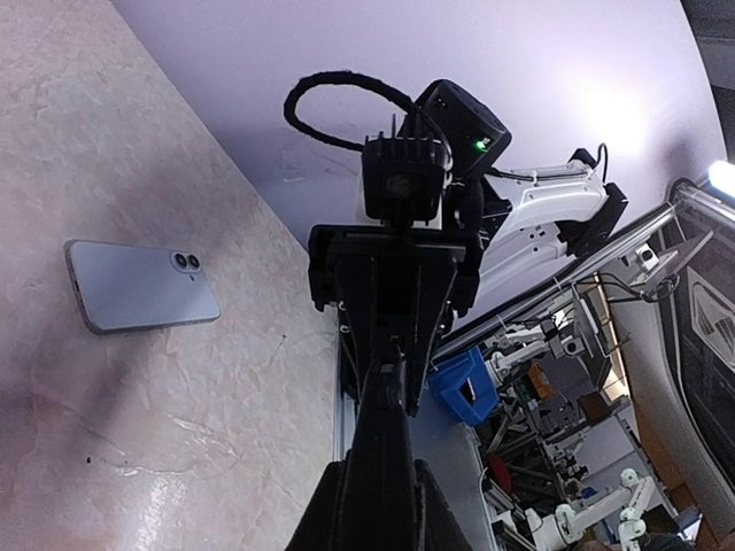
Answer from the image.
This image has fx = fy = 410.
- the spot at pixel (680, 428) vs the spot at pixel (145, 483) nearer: the spot at pixel (145, 483)
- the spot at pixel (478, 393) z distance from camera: 91 centimeters
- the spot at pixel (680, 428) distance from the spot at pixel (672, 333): 125 centimeters
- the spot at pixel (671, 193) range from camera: 72 centimeters
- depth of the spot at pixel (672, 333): 384 centimeters
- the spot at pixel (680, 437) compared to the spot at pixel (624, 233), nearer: the spot at pixel (624, 233)
